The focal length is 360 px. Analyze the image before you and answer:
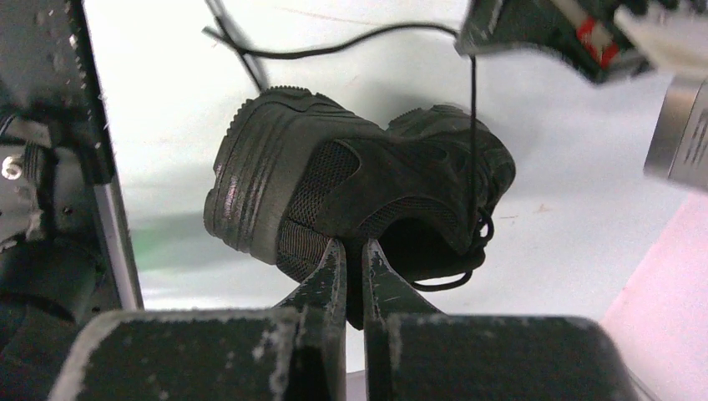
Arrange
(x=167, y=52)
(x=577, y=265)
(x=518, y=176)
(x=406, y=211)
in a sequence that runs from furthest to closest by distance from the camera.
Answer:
1. (x=577, y=265)
2. (x=518, y=176)
3. (x=167, y=52)
4. (x=406, y=211)

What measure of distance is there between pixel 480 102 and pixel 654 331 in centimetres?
54.0

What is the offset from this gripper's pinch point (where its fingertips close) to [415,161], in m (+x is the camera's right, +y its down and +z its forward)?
(0.029, -0.037, 0.026)

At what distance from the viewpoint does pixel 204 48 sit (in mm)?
241

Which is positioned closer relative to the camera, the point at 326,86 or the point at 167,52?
the point at 167,52

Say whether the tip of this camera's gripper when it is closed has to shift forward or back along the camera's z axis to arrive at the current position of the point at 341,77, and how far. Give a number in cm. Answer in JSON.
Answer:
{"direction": "forward", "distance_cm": 12.9}

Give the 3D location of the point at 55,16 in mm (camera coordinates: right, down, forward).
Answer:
(-176, -108, 208)

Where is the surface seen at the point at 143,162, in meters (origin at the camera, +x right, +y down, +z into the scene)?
(-0.160, -0.029, 0.267)

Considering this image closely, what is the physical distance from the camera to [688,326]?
1.762 feet

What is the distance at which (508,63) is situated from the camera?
0.316 metres

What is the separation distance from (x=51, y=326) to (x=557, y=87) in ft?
1.417

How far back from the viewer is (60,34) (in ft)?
0.696

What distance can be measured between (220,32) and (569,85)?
0.319 meters

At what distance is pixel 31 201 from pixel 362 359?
0.391 m

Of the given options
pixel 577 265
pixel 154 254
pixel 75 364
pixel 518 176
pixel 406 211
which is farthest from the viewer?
pixel 577 265

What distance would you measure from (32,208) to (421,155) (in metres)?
0.273

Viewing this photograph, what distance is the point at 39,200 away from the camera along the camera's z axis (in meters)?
0.251

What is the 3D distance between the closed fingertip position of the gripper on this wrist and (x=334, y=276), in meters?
0.050

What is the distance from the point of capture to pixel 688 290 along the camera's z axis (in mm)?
533

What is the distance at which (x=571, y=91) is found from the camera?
13.93 inches

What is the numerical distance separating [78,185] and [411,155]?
9.44 inches

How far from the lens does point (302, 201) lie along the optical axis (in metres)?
0.147

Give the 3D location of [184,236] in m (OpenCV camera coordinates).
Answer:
(-0.150, 0.030, 0.309)

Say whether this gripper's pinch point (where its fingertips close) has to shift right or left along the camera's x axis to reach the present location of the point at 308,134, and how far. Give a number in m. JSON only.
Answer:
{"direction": "left", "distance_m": 0.020}

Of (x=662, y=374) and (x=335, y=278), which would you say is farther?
(x=662, y=374)

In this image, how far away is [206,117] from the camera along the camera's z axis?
0.264 meters
